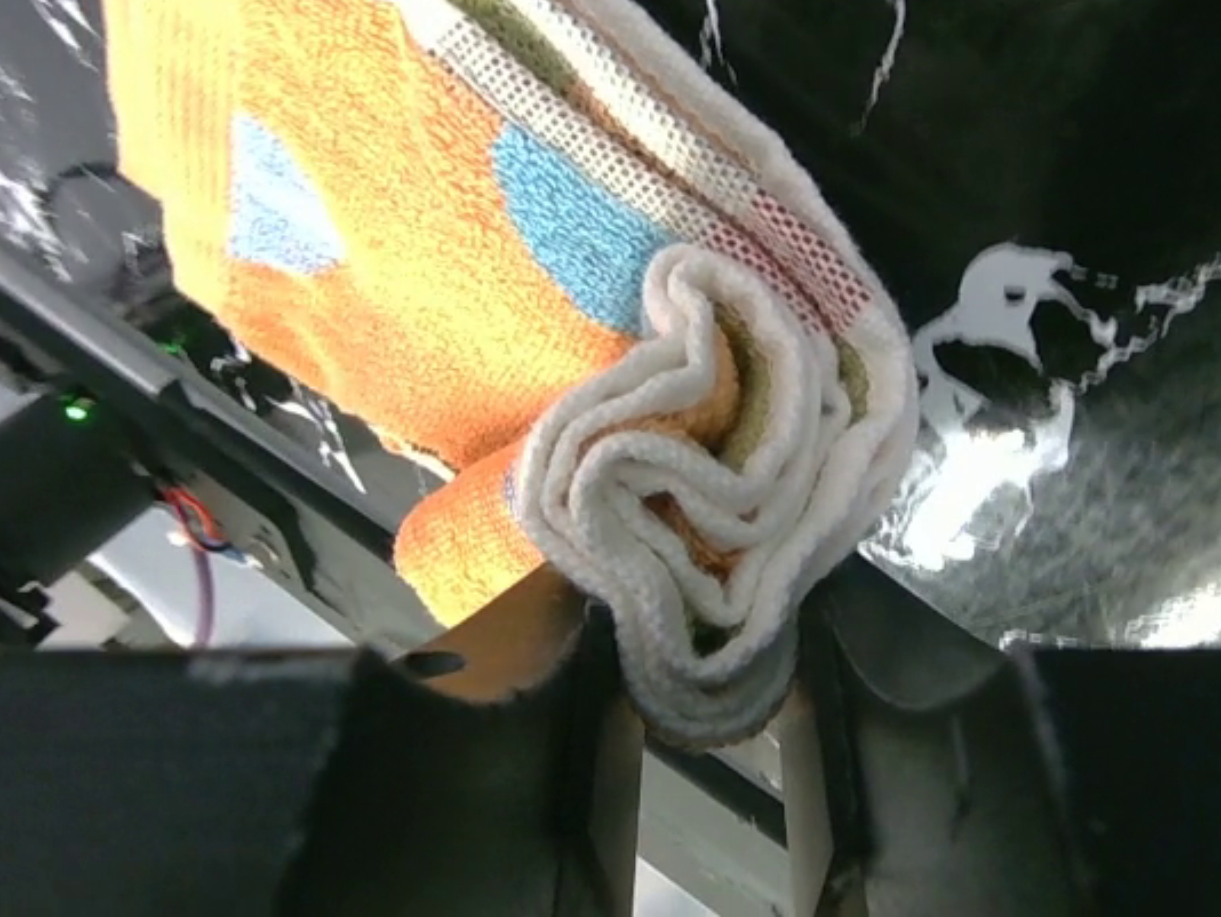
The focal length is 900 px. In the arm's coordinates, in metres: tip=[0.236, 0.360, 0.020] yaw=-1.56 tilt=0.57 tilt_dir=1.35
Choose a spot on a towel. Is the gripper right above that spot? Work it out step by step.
Towel: pixel (444, 174)
Spot straight below the gripper: (750, 444)
Offset right in the picture ≈ -0.034 m
Offset up in the picture ≈ 0.054 m
Picture right, in the arm's axes = (cos(yaw), sin(yaw)) = (cos(-1.56), sin(-1.56)) = (0.011, -1.000)
Picture up, in the arm's axes = (-sin(yaw), cos(yaw)) = (1.000, 0.011)
Move = offset right × picture right + offset up × picture up = -0.034 × (0.011, -1.000) + 0.054 × (1.000, 0.011) = (0.054, 0.035) m
Goal = tip + move = (0.236, 0.360) + (0.054, 0.035) = (0.290, 0.395) m
Distance to move = √(0.054² + 0.035²) = 0.064 m
Lined up (within 0.02 m)? 0.064 ≥ 0.02, so no
